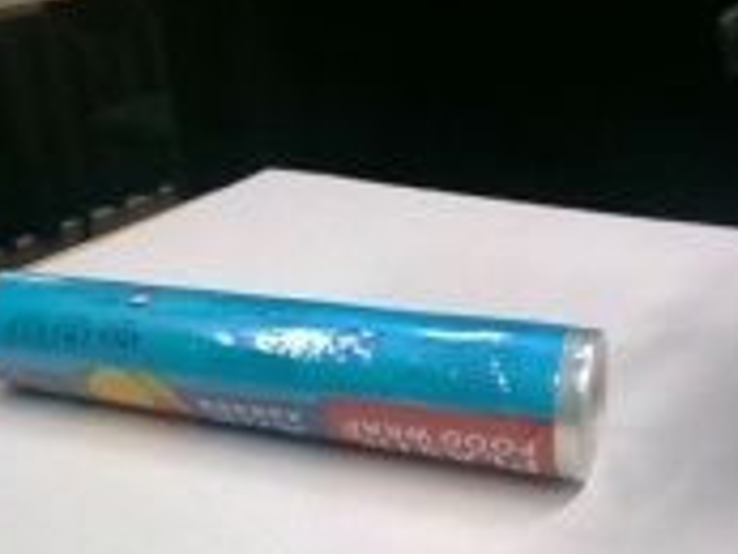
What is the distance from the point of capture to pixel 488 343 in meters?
0.355

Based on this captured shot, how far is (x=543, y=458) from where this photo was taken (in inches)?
13.66

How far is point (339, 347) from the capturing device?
1.225 feet

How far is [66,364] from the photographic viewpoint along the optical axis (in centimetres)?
42.8

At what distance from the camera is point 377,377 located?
0.363 meters

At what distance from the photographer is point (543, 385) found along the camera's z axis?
0.340m

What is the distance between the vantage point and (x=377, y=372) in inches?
14.31

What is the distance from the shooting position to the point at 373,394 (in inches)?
14.31
